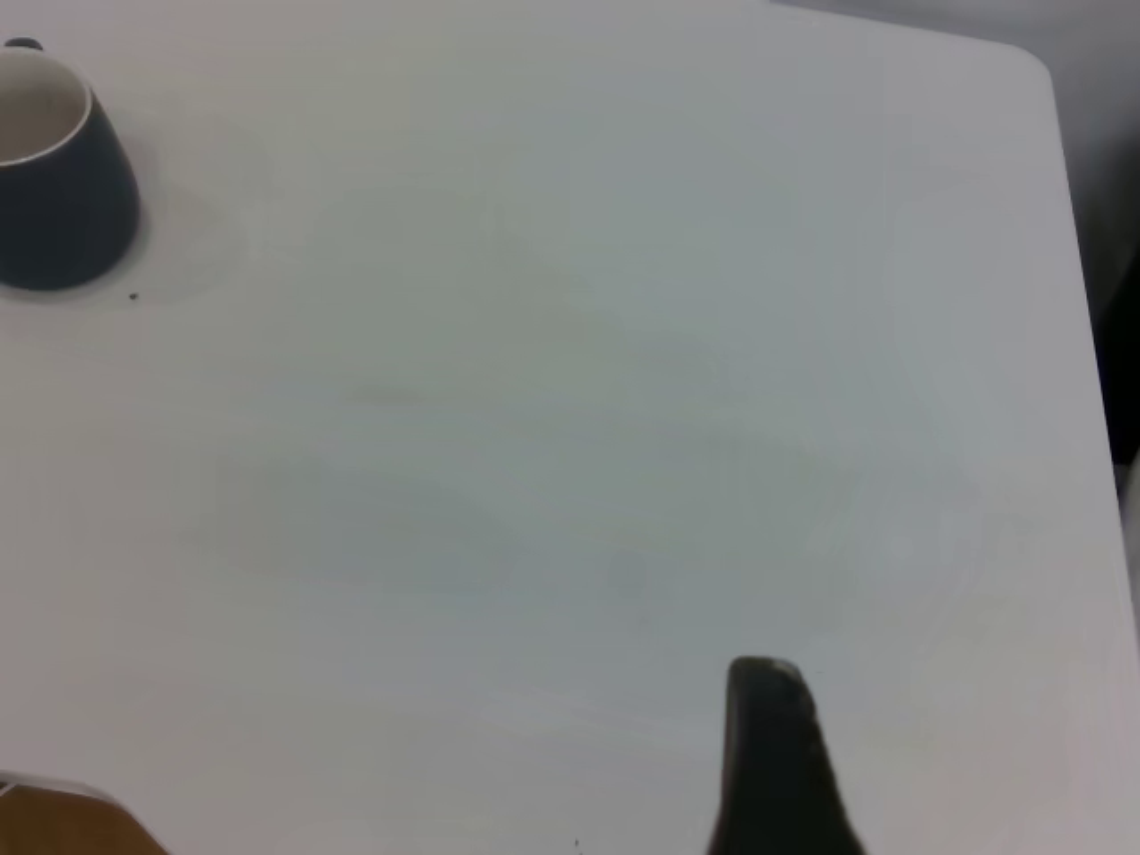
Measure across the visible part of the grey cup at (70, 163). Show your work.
Actual size ≈ 10.5 cm
Endpoints: (70, 68), (70, 287)
Size in pixels = 287 - 68 = 219 px
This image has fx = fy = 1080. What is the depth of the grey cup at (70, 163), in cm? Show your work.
Depth = focal length × actual size / size in pixels = 1080 × 10.5 / 219 = 51.8 cm
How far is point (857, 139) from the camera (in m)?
0.65
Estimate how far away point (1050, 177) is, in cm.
65.0
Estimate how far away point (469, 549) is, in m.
0.50
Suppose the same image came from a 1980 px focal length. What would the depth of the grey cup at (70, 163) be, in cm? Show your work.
Depth = focal length × actual size / size in pixels = 1980 × 10.5 / 219 = 94.9 cm
